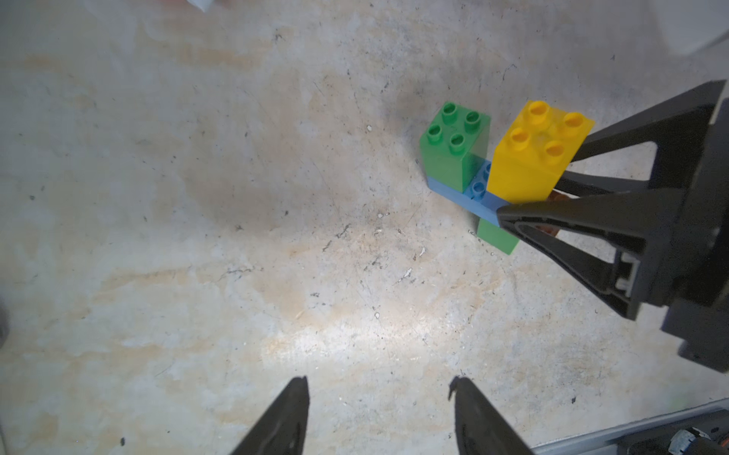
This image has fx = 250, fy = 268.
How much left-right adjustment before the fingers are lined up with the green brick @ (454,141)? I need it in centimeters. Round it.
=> Seen from the wrist camera, the green brick @ (454,141) is offset from the fingertips by 5 cm to the right.
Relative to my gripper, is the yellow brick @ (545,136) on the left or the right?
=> Relative to the gripper, the yellow brick @ (545,136) is on the right.
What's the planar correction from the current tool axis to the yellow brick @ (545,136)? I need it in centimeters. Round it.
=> The in-plane displacement from the gripper axis to the yellow brick @ (545,136) amounts to 8 cm to the right and 7 cm up.
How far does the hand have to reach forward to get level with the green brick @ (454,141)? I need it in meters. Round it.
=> The axial distance from the jaws to the green brick @ (454,141) is 0.09 m.
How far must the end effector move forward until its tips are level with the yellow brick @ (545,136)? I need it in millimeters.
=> Along the tool axis, the yellow brick @ (545,136) sits beyond the tool tip by 61 mm.
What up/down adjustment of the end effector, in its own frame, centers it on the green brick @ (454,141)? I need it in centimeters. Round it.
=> The up/down move of the end effector in its own frame that lines it up with the green brick @ (454,141) is 7 cm up.
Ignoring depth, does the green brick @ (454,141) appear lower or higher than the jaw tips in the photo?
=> In the photo, the green brick @ (454,141) appears higher than the jaw tips.
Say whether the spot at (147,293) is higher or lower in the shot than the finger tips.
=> The spot at (147,293) is higher in the shot.
